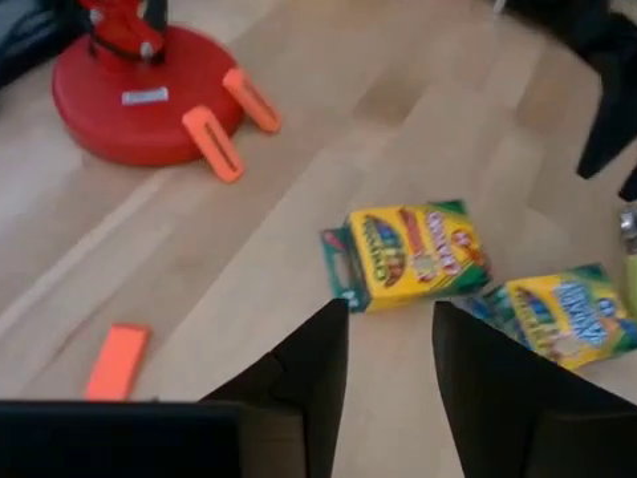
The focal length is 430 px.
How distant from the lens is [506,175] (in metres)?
0.399

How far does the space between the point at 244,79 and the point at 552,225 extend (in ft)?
0.986

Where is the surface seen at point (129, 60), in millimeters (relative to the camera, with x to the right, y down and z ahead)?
(-147, -139, 346)

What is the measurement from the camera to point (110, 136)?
1.081 ft

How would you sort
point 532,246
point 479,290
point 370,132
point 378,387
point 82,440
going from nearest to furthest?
point 82,440 < point 378,387 < point 479,290 < point 532,246 < point 370,132

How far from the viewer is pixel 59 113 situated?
1.190ft

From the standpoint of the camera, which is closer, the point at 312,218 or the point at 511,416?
the point at 511,416

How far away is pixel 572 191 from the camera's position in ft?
1.317

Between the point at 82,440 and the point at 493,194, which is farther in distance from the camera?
the point at 493,194

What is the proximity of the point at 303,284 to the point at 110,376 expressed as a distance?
134mm

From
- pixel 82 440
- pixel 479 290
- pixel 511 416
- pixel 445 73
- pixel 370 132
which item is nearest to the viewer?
pixel 82 440

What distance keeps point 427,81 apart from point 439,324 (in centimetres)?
41.1

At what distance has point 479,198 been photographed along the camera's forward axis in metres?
0.381

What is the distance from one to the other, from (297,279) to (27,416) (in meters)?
0.283

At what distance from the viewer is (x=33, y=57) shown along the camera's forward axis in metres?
0.378

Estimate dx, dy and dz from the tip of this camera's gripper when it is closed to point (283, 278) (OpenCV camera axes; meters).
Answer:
(-0.043, 0.009, 0.210)

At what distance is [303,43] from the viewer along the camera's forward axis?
0.452 m

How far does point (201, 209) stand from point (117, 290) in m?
0.083

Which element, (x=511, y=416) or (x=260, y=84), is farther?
(x=260, y=84)

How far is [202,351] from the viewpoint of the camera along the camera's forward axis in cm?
28.5

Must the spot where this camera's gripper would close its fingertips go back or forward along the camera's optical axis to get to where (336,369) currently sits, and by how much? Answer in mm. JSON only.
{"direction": "back", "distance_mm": 28}

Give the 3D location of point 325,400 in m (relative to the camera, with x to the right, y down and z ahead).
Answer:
(0.001, 0.027, 0.071)

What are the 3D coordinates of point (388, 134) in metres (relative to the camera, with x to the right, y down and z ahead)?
(0.067, -0.098, 0.404)

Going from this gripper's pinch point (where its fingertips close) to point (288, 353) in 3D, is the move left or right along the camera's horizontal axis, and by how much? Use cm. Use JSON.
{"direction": "left", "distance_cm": 2.3}

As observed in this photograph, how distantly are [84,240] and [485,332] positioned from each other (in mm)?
302

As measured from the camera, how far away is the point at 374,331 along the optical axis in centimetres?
30.7

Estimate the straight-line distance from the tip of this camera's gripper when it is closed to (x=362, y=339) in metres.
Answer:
0.202
